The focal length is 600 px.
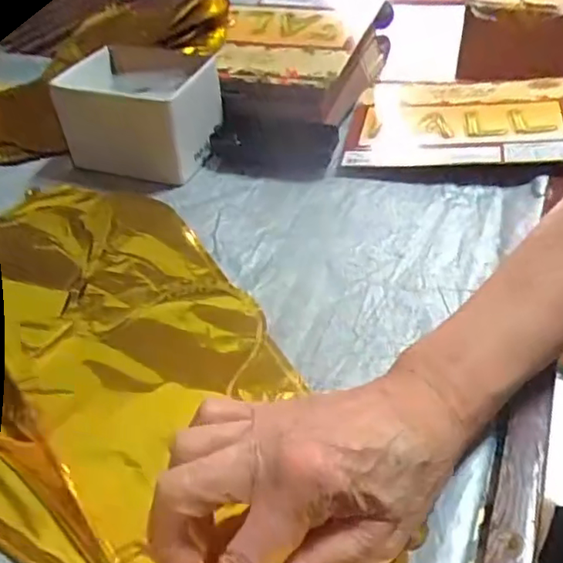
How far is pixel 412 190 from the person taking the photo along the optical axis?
1.613 feet

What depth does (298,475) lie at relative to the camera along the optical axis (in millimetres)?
242

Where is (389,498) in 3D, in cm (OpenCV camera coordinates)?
(4.5, 9.1, 25.2)

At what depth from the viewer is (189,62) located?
54.9cm

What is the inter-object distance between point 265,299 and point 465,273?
0.138 meters

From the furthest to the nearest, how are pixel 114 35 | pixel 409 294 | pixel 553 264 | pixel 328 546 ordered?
1. pixel 114 35
2. pixel 409 294
3. pixel 553 264
4. pixel 328 546

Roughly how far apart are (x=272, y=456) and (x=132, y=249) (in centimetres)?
25.0

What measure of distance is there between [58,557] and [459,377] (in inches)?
8.15

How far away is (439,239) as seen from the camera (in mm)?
439

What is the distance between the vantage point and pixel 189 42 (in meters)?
0.589

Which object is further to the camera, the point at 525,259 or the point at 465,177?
the point at 465,177

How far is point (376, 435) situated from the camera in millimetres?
260

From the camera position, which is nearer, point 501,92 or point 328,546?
point 328,546

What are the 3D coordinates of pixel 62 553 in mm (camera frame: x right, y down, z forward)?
(-104, 128, 285)

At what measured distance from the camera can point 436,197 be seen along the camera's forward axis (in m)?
0.484

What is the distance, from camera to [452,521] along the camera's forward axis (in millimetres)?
277

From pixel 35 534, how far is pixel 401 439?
183mm

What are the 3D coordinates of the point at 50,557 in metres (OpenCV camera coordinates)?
(-0.109, 0.130, 0.284)

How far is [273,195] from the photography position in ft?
1.655

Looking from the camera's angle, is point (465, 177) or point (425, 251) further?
point (465, 177)

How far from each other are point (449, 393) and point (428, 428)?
2.1 cm

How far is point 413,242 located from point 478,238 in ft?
0.152

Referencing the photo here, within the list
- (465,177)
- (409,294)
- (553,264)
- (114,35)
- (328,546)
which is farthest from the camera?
(114,35)
